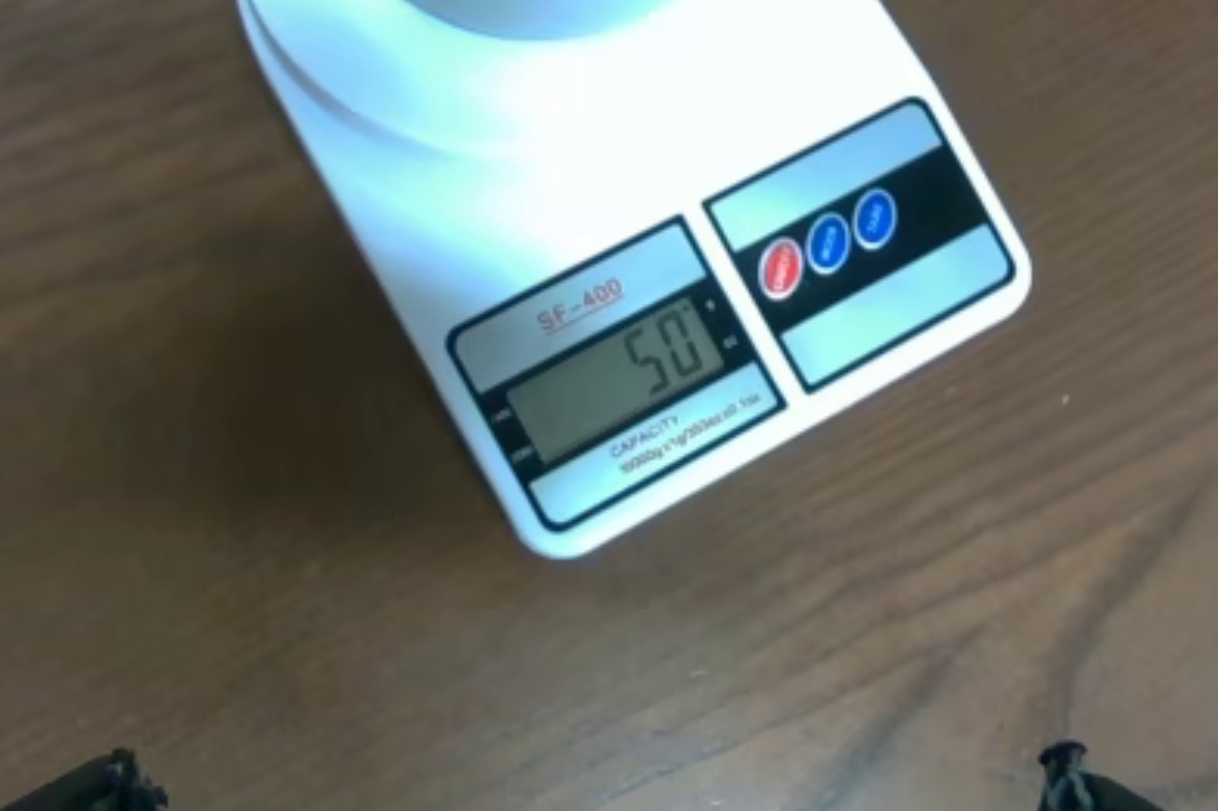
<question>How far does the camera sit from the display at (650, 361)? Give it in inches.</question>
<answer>10 inches</answer>
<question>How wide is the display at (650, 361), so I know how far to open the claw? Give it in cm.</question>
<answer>2 centimetres</answer>
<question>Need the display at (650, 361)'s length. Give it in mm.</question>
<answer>51 millimetres</answer>
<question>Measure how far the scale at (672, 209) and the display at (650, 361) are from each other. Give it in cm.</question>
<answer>4 centimetres</answer>
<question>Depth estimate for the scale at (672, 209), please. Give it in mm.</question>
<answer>252 millimetres</answer>
